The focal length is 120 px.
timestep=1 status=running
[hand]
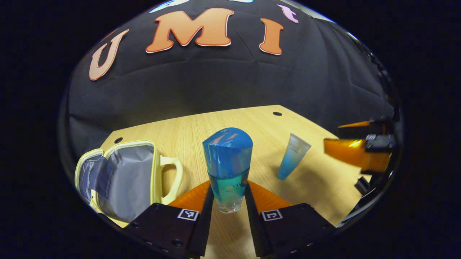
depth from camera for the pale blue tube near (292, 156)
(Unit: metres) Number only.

0.192

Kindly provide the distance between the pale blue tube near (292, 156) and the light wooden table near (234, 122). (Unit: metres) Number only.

0.365

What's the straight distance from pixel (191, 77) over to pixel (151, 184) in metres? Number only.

0.505

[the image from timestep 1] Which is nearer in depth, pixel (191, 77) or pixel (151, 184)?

pixel (151, 184)

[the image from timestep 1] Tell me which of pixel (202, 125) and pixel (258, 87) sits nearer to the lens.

pixel (202, 125)

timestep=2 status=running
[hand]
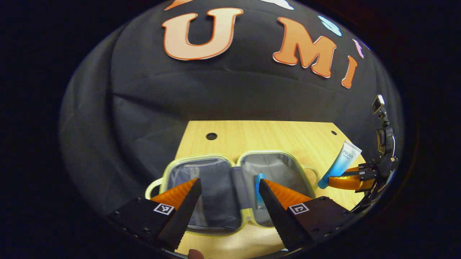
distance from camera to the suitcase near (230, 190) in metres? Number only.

0.312

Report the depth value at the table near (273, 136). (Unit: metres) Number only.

0.617

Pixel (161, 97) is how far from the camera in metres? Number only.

0.481

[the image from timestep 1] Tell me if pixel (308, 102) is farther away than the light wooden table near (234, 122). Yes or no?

Yes

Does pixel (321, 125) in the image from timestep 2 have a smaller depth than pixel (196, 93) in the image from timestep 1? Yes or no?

No

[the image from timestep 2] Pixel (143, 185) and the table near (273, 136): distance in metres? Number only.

0.988

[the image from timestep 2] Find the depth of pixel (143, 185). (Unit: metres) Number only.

0.583

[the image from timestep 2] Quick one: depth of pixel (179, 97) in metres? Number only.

0.503

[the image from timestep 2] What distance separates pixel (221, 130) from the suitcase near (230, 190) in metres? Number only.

0.402

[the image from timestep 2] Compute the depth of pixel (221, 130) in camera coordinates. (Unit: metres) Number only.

0.648

